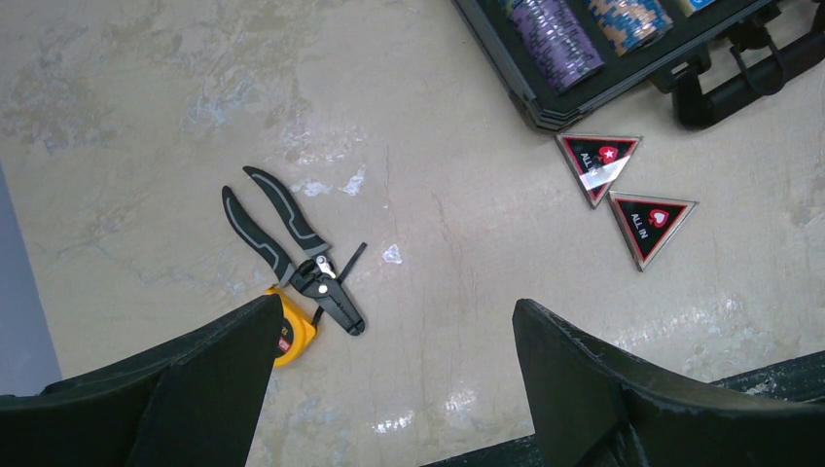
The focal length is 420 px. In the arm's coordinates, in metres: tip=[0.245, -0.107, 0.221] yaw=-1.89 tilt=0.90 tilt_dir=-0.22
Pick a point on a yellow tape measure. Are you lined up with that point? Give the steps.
Yellow tape measure: pixel (299, 331)
Where the gripper would land, going straight down: (438, 278)
Offset right in the image ≈ -0.115 m
Offset up in the image ≈ -0.044 m
Image right, in the arm's axes = (cos(yaw), sin(yaw)) = (cos(-1.89), sin(-1.89)) = (-0.314, -0.949)
Image up, in the arm's axes = (-sin(yaw), cos(yaw)) = (0.949, -0.314)
Move = offset right × image right + offset up × image up = -0.115 × (-0.314, -0.949) + (-0.044) × (0.949, -0.314) = (-0.006, 0.123) m
Target = tip + move = (0.245, -0.107) + (-0.006, 0.123) = (0.239, 0.016) m
Distance to move = √((-0.006)² + 0.123²) = 0.123 m
Lined up (within 0.02 m)? 0.123 ≥ 0.02, so no
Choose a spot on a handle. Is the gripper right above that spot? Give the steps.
Handle: pixel (310, 242)
Where the gripper would land, going straight down: (438, 278)
Offset right in the image ≈ -0.108 m
Offset up in the image ≈ 0.031 m
Image right, in the arm's axes = (cos(yaw), sin(yaw)) = (cos(-1.89), sin(-1.89)) = (-0.314, -0.949)
Image up, in the arm's axes = (-sin(yaw), cos(yaw)) = (0.949, -0.314)
Move = offset right × image right + offset up × image up = -0.108 × (-0.314, -0.949) + 0.031 × (0.949, -0.314) = (0.063, 0.093) m
Target = tip + move = (0.245, -0.107) + (0.063, 0.093) = (0.308, -0.014) m
Distance to move = √(0.063² + 0.093²) = 0.112 m
Lined up (within 0.02 m)? 0.112 ≥ 0.02, so no
